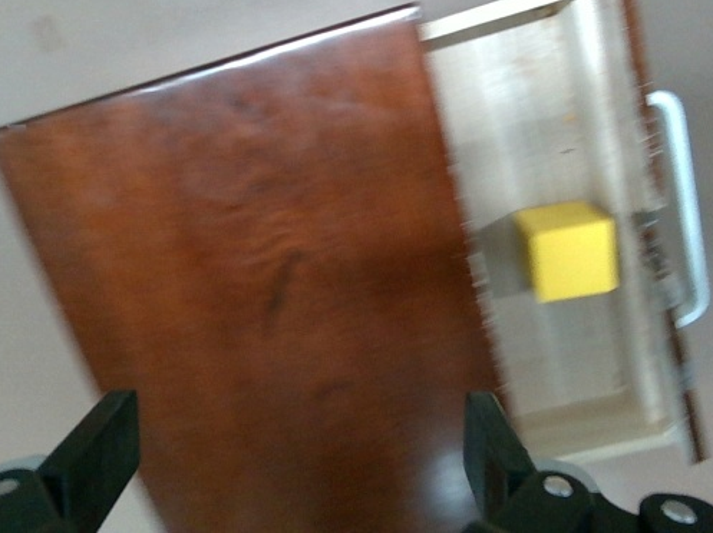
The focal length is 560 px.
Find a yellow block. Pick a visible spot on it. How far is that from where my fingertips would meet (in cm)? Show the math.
Where the fingertips would meet: at (302, 405), depth ≈ 16.4 cm
Yellow block: at (570, 238), depth ≈ 35.3 cm
Ahead = object depth - fingertip depth = 35.3 - 16.4 = 18.9 cm
Right of the fingertips ≈ 15.8 cm
Down from the fingertips ≈ -3.5 cm
Distance = √(ahead² + right² + down²) = √(18.9² + 15.8² + (-3.5)²) = 24.9 cm
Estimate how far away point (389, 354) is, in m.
0.336
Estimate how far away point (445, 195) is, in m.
0.307
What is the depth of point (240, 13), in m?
0.493
